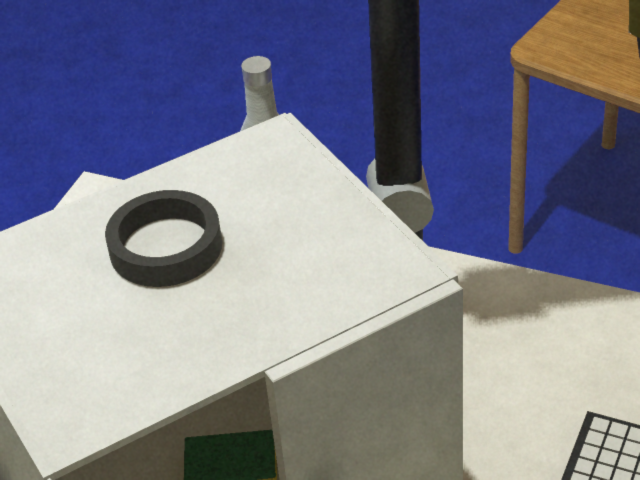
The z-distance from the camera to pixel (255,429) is 1.45 meters.
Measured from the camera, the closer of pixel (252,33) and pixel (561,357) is pixel (561,357).
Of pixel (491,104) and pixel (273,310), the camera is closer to pixel (273,310).
